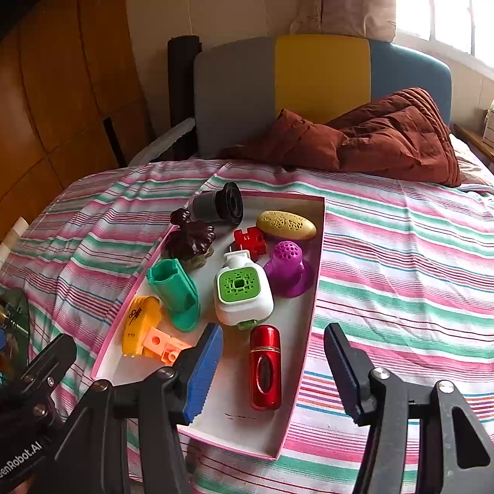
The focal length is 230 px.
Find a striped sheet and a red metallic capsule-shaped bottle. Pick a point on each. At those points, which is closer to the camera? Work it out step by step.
Striped sheet: pixel (443, 282), depth ≈ 24.2 cm
Red metallic capsule-shaped bottle: pixel (266, 362), depth ≈ 17.3 cm
Compare the depths: 17.3 < 24.2
Closer to the camera: red metallic capsule-shaped bottle
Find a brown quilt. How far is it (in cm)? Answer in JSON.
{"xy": [396, 136], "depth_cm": 37.8}
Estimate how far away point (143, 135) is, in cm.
111.3
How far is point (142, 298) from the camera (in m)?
0.21
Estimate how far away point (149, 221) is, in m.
0.35
